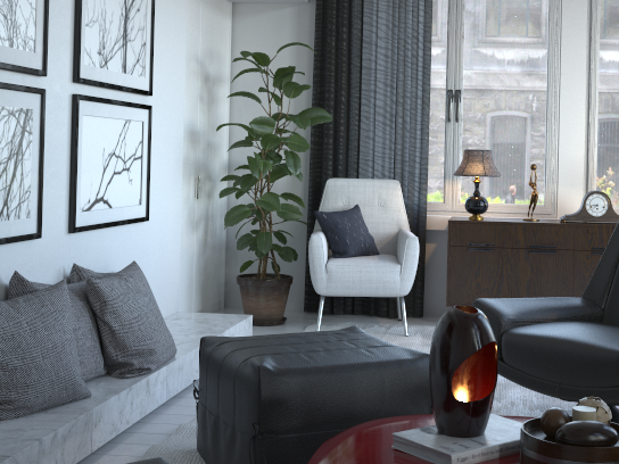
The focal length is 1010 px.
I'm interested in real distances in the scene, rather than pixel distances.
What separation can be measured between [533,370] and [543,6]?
10.4 ft

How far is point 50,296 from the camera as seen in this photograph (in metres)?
3.36

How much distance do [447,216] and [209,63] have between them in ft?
5.46

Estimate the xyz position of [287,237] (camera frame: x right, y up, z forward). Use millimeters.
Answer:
(-133, -28, 6272)

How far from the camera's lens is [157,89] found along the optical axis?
475 cm

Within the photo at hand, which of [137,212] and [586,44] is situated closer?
[137,212]

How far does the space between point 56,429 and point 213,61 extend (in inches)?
130

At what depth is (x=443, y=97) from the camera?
6.04m

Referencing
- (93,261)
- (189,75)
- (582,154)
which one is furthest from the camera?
(582,154)

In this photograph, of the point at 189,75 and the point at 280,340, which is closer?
the point at 280,340

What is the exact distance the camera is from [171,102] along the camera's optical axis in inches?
195

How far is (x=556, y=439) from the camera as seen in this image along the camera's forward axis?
6.68 ft

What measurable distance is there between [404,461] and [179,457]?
1.21 m

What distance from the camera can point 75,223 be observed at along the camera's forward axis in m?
3.91

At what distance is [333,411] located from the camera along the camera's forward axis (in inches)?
112

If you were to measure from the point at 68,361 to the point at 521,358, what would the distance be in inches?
57.9

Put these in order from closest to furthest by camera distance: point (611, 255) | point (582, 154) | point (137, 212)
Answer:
point (611, 255) → point (137, 212) → point (582, 154)

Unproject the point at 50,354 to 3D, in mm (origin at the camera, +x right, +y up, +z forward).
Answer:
(-788, -370, 3240)

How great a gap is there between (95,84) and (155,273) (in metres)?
1.14

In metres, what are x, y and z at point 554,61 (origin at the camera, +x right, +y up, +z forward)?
(1.46, 1.01, 5.87)

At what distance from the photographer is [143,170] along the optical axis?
4.59 meters

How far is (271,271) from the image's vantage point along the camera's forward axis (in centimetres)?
631

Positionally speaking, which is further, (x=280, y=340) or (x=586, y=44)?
(x=586, y=44)
